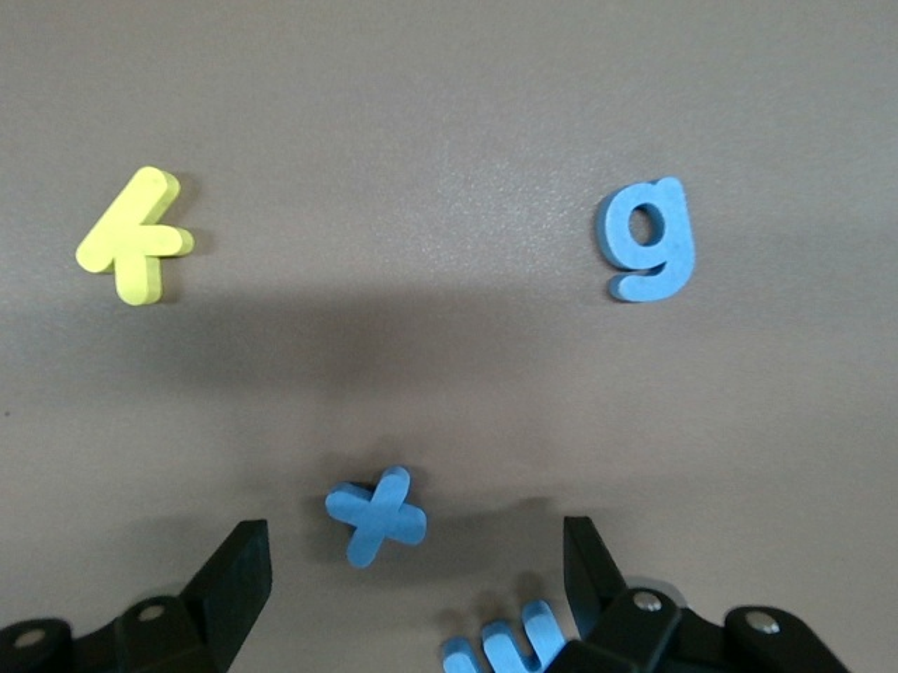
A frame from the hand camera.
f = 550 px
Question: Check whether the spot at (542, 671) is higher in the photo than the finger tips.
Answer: no

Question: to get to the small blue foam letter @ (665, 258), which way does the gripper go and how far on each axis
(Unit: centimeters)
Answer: right: 6.9, up: 8.3 and back: 0.6

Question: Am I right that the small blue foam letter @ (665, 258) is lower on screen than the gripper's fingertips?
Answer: no

